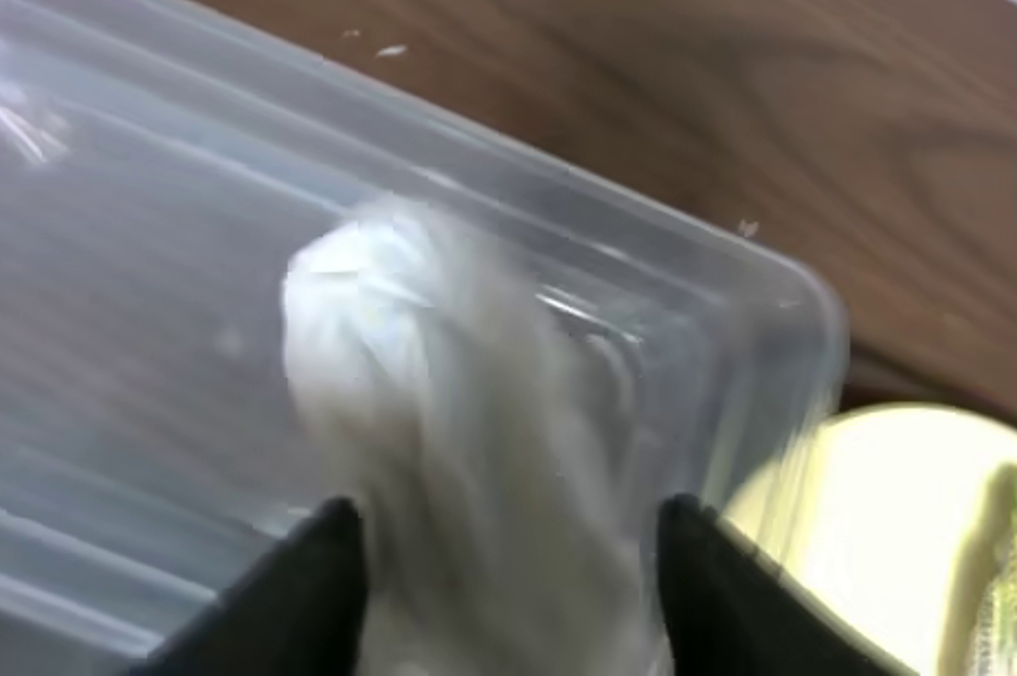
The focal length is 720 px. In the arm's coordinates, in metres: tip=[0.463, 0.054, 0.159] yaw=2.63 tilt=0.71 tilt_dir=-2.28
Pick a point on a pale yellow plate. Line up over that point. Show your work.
Pale yellow plate: at (906, 503)
Spot straight below the gripper: (425, 487)
Gap right in the image ≈ 0.178 m
Gap up in the image ≈ -0.006 m
Image right, in the arm's axes = (cos(yaw), sin(yaw)) = (cos(2.63), sin(2.63)) = (-0.872, 0.490)
Image up, in the arm's axes = (-sin(yaw), cos(yaw)) = (-0.490, -0.872)
Move = gap right × image right + gap up × image up = 0.178 × (-0.872, 0.490) + (-0.006) × (-0.490, -0.872) = (-0.152, 0.092) m
New position = tip + move = (0.463, 0.054) + (-0.152, 0.092) = (0.311, 0.146) m
Distance to move = √((-0.152)² + 0.092²) = 0.178 m
Lined up already (within 0.02 m)? 0.178 ≥ 0.02, so no
